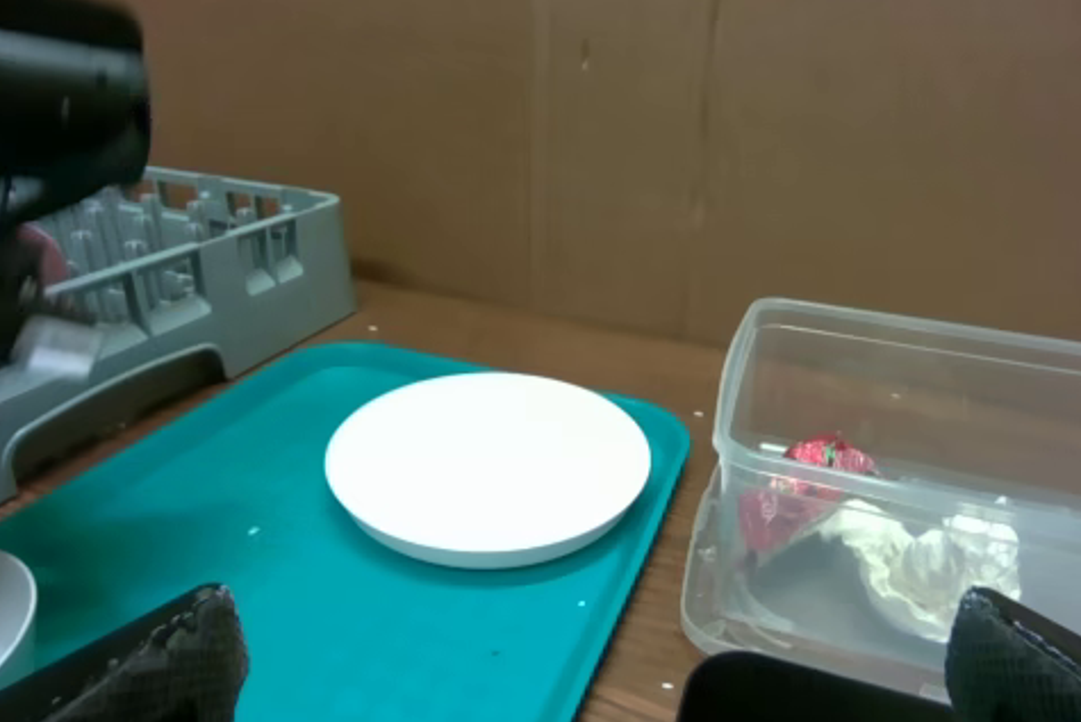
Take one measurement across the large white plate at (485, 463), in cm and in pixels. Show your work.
Physical size ≈ 17.8 cm
Opposite edges: (326, 471), (647, 471)
Size in pixels = 647 − 326 = 321 px
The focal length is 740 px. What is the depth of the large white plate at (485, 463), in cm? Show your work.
Distance = focal length × physical size / size in pixels = 740 × 17.8 / 321 = 41.0 cm
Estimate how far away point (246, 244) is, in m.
0.546
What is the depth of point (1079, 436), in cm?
41.1
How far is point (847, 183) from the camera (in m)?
0.551
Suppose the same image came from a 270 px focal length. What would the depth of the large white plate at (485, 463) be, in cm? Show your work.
Distance = focal length × physical size / size in pixels = 270 × 17.8 / 321 = 15.0 cm
